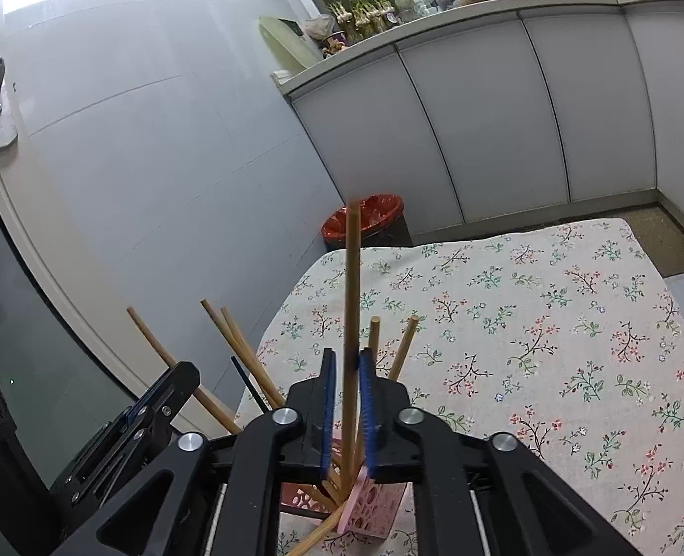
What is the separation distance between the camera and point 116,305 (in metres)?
0.29

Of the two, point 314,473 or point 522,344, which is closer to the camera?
point 314,473

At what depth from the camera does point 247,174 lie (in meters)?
0.70

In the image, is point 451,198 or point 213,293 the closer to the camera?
point 213,293

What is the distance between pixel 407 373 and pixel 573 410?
0.655 feet

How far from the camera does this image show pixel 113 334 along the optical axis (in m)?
0.28

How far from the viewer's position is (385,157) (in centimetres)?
92.1

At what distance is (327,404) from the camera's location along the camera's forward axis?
0.277 feet

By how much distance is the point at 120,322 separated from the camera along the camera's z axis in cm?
29.2

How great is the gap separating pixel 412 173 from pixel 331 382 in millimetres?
937

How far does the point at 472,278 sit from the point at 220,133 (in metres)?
0.64

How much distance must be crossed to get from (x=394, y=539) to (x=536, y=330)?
0.886 feet

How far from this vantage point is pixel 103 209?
0.39 meters

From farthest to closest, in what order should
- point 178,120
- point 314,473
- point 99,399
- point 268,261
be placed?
point 268,261, point 178,120, point 99,399, point 314,473

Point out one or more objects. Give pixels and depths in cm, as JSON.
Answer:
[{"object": "basket", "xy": [367, 508], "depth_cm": 17.8}]

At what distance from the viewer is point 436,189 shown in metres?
0.93

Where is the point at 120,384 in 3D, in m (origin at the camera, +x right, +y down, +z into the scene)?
(-0.278, 0.131, 0.285)

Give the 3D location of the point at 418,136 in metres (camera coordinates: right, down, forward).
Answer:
(0.233, -0.437, 0.841)
